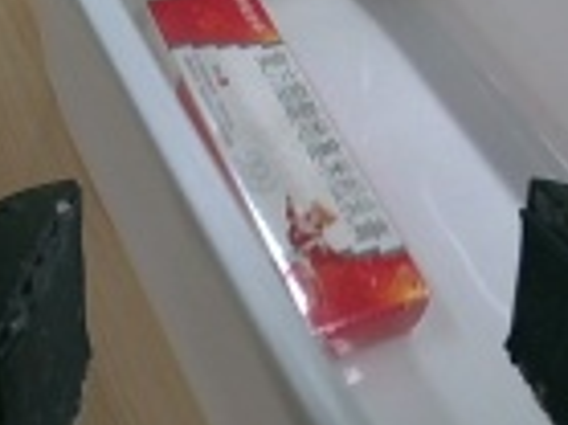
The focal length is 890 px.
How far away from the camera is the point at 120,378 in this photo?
0.266 m

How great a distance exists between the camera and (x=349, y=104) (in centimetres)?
33.3

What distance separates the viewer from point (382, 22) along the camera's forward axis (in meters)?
0.358

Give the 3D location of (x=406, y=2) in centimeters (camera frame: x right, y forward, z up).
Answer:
(5.0, 36.6, 8.6)

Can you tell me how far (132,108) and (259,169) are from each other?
0.123 metres

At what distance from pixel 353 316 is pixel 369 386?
28 millimetres

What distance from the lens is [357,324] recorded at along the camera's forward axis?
0.258m

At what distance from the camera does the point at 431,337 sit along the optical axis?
28.3 centimetres

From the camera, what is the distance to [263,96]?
0.978 ft

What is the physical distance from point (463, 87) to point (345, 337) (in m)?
0.128

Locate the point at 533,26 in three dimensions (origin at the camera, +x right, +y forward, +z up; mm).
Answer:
(88, 320, 66)

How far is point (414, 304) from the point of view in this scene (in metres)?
0.265

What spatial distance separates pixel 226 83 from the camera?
0.983 ft

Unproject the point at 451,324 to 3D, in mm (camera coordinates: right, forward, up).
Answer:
(53, 287, -36)

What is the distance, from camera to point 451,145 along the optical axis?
32.8 centimetres
